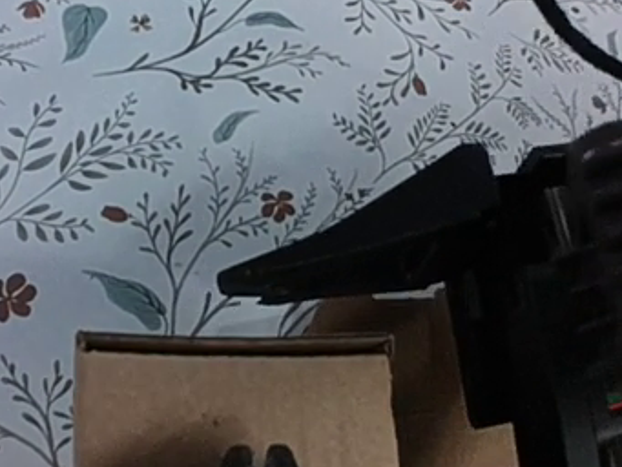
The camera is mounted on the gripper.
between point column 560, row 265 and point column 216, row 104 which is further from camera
point column 216, row 104
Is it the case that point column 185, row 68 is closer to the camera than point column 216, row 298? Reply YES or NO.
NO
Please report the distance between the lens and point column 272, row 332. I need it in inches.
8.7
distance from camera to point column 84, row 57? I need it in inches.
9.4
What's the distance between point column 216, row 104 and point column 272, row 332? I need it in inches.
3.8
